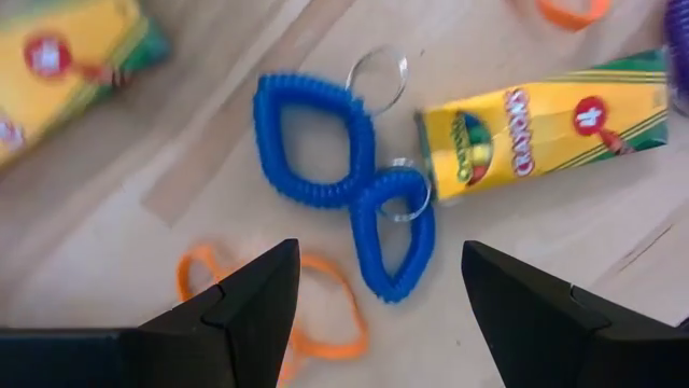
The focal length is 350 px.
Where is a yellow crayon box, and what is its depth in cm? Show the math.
Pixel: (536, 128)
Edge pixels: (424, 156), (665, 95)
Apparent span = sqrt((665 - 424)^2 + (156 - 95)^2) = 249 px
Physical span: about 10.0 cm
Distance from the camera = focal length * physical span / apparent span = 350 * 10.0 / 249 = 14.1 cm
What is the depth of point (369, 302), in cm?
16.9
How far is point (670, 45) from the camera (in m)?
0.152
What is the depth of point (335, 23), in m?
0.137
